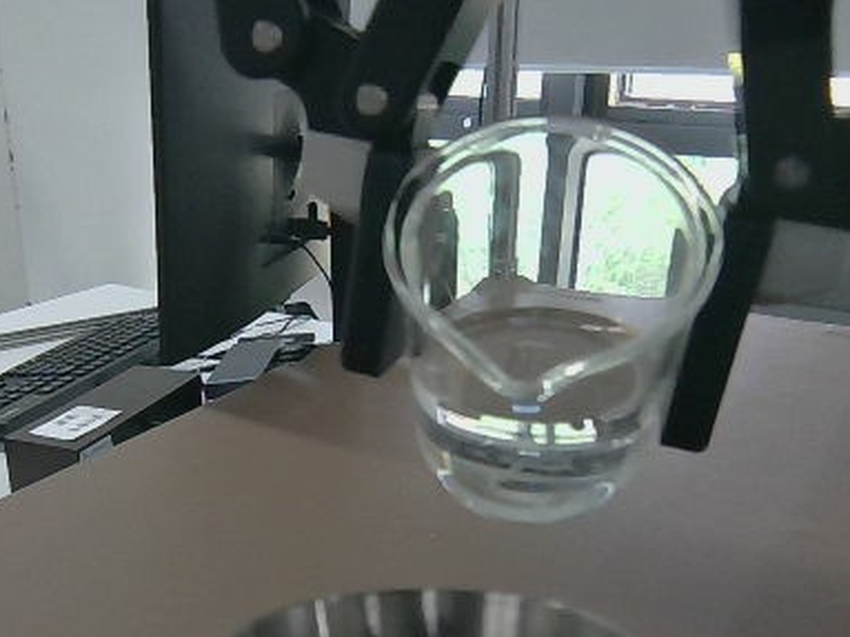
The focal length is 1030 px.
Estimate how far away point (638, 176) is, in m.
0.15
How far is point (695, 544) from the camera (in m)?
0.67
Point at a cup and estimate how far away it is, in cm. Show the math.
Location: (551, 249)
Endpoints: (460, 498), (596, 122)
Size in the image = √((596 - 460)² + (498 - 122)²) = 400 px
Physical size ≈ 6.2 cm
Depth = focal length · physical size / size in the image = 1030 · 6.2 / 400 = 16.0 cm
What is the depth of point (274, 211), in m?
1.07
